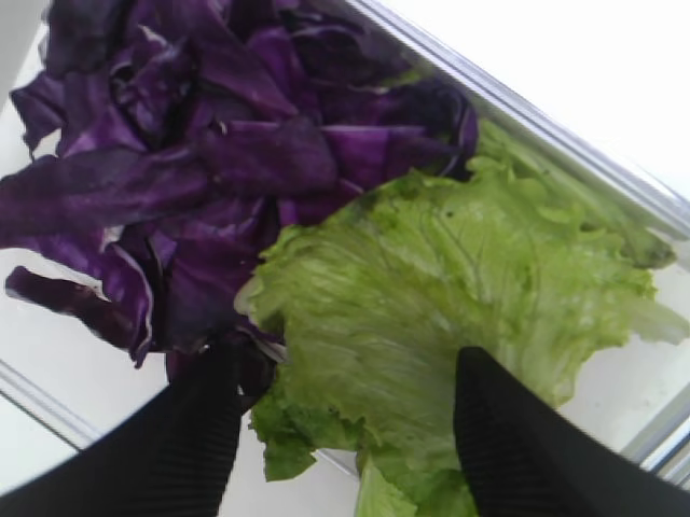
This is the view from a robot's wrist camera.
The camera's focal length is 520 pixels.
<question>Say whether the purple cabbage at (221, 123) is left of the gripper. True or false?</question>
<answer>True.</answer>
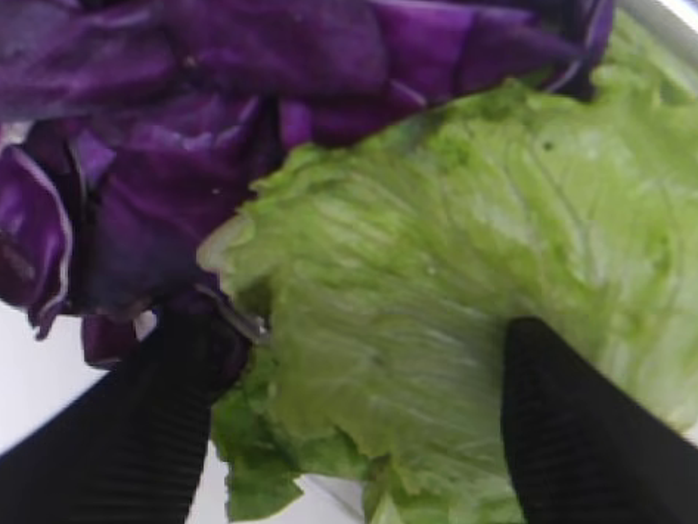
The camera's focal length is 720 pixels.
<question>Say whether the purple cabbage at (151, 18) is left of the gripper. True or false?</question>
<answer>True.</answer>
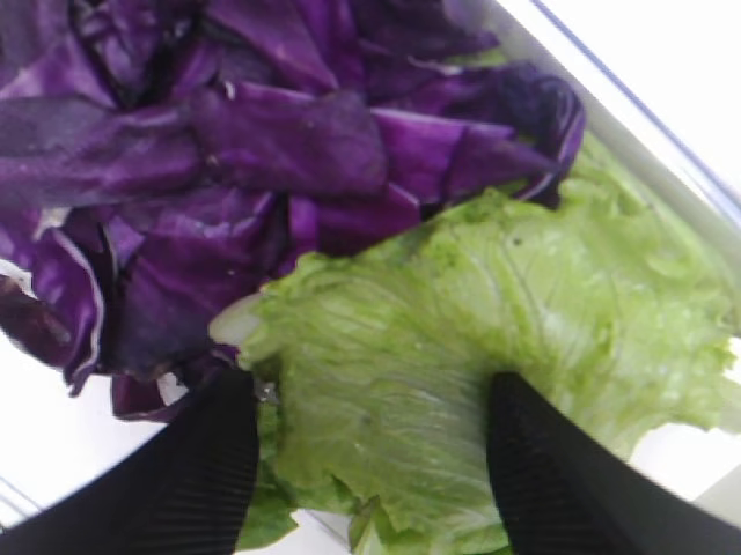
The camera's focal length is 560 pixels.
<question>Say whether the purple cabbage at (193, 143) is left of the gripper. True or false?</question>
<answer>True.</answer>
